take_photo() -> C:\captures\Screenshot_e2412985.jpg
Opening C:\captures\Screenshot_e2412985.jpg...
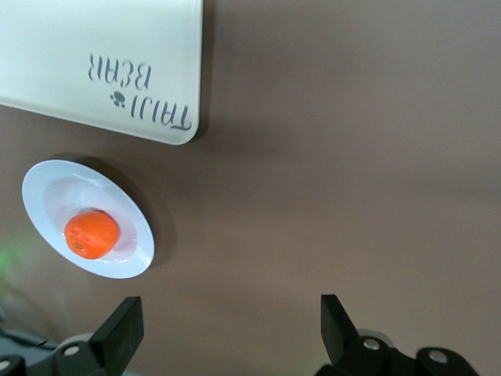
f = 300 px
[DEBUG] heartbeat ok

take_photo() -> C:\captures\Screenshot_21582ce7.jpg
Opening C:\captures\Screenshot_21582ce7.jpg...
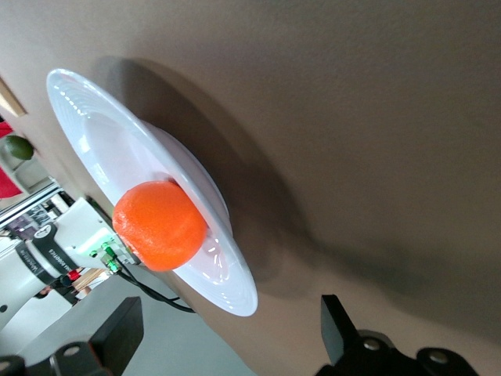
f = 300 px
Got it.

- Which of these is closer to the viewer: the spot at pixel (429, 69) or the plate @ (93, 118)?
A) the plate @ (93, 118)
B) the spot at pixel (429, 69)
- B)
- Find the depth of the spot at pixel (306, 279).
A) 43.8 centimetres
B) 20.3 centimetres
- B)
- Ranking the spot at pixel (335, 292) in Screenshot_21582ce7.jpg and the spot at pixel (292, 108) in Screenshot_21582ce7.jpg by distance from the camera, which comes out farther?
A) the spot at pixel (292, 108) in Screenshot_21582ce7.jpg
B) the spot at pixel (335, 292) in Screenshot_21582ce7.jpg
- B)
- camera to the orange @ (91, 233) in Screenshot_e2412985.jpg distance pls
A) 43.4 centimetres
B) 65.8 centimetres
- A)
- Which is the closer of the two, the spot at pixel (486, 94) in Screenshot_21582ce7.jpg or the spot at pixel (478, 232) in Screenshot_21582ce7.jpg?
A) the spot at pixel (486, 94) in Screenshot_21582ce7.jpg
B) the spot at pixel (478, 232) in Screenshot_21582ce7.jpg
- A)
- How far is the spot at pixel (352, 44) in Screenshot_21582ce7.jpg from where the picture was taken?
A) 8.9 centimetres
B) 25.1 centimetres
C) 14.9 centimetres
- A)
